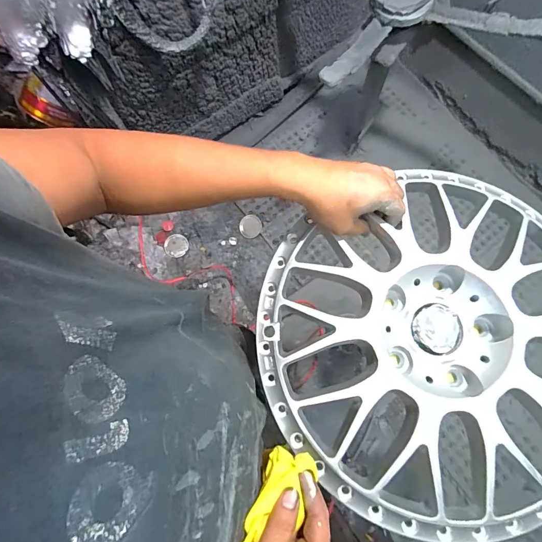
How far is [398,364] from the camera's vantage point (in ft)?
1.37

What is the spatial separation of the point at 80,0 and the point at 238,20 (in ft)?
1.75

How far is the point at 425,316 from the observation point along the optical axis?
39.9 cm

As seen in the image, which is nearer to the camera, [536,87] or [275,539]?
[275,539]

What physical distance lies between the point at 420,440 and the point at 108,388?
0.30 metres

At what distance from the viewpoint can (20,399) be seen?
193mm

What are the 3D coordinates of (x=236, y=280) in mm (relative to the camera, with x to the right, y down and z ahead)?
(-137, 32, 1443)

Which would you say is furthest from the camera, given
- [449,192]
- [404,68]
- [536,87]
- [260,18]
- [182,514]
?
[404,68]

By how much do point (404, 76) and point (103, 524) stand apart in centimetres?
187.3

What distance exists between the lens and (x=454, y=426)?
526 millimetres

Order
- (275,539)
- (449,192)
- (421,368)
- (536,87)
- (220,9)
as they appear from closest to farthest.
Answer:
1. (275,539)
2. (421,368)
3. (449,192)
4. (220,9)
5. (536,87)

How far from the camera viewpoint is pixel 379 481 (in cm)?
36.9

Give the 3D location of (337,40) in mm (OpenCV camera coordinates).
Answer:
(300, -1040, 1495)

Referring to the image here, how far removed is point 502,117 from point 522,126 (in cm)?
8.6

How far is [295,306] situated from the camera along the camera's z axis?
0.41 m

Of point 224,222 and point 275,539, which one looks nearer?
point 275,539

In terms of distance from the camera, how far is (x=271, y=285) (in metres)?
0.44

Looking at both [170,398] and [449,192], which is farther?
[449,192]

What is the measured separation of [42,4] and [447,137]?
1558mm

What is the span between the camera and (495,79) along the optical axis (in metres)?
1.31

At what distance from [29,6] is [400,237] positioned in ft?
2.47

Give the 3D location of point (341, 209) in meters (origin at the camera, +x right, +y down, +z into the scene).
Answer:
(0.076, -0.067, 0.371)

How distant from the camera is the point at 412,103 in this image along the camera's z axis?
1.56 meters
